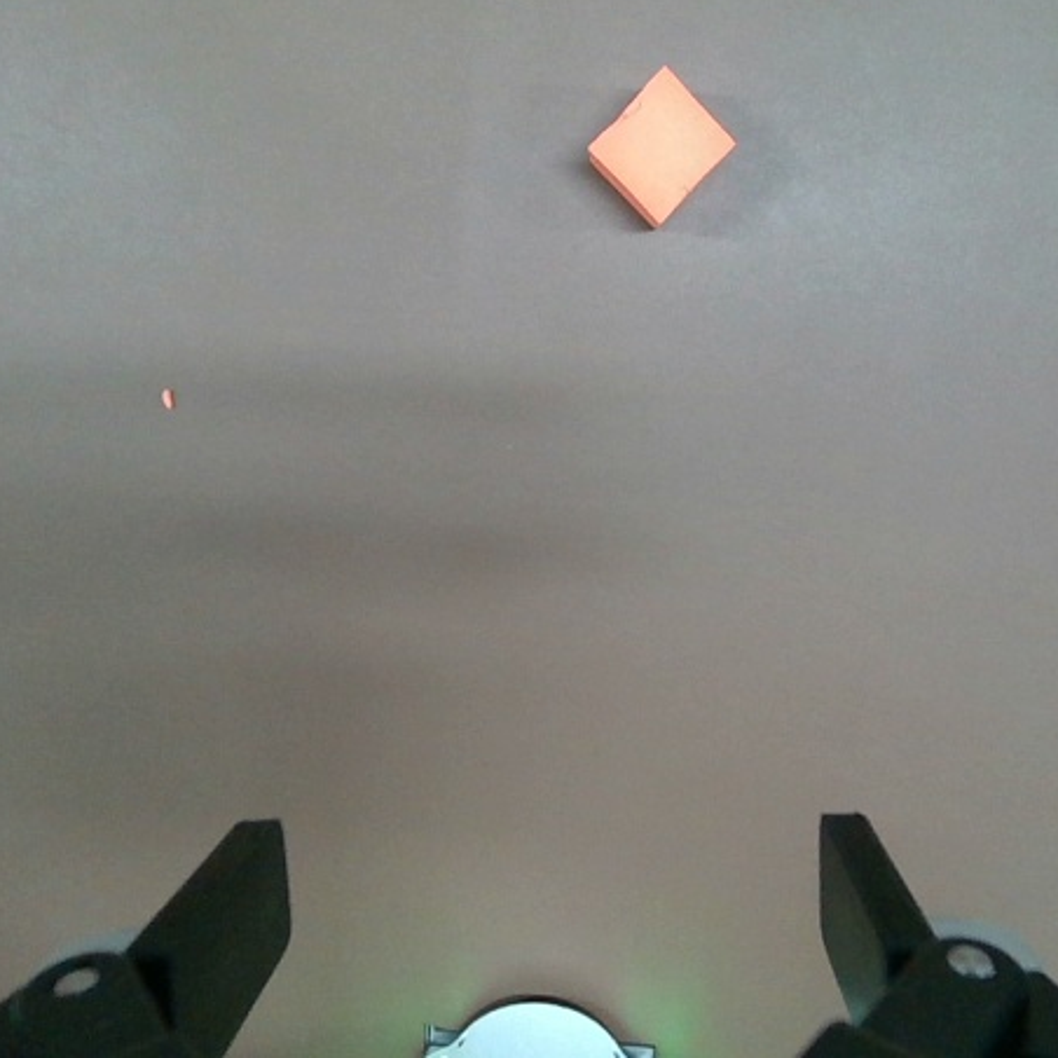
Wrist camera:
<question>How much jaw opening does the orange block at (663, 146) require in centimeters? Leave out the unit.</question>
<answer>6.7</answer>
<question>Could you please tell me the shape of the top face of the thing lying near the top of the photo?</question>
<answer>Square</answer>
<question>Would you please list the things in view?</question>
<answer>Orange block, small orange fragment, gripper fingers</answer>
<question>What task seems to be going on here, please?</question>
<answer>The gripper seems to be getting ready to pick up an orange block.</answer>
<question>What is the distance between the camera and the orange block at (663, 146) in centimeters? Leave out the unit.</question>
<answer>51.7</answer>
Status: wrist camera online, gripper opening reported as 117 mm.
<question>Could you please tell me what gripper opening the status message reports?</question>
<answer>117 mm</answer>
